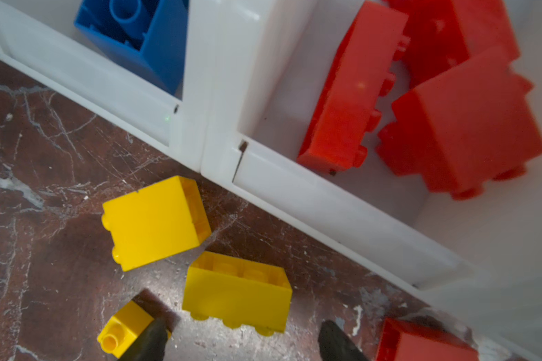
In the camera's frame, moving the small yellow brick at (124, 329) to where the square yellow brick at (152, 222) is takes 0.8 inches to the right, 2.1 inches up and 0.6 inches back.
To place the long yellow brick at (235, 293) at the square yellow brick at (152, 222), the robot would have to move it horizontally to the left in the image.
